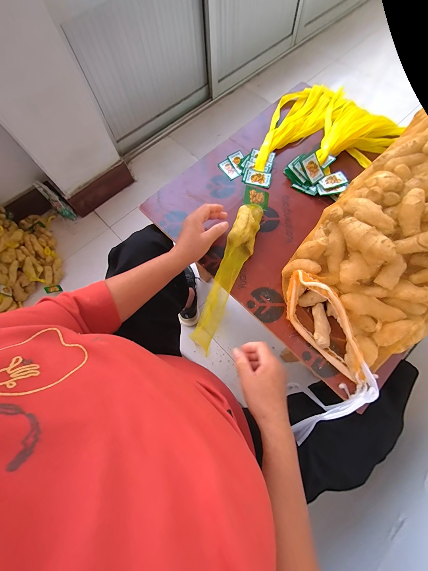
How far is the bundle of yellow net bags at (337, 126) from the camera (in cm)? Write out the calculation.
Opposite edges: (265, 134), (403, 131)
Real size: about 35.2 cm
Apparent size = sqrt((403 - 265)^2 + (134 - 131)^2) = 138 px
Focal length: about 220 px
Distance = focal length * real size / apparent size = 220 * 35.2 / 138 = 56.1 cm
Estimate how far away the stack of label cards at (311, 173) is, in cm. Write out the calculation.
Opposite edges: (284, 168), (349, 181)
Real size: about 15.3 cm
Apparent size = sqrt((349 - 284)^2 + (181 - 168)^2) = 66 px
Distance = focal length * real size / apparent size = 220 * 15.3 / 66 = 51.0 cm
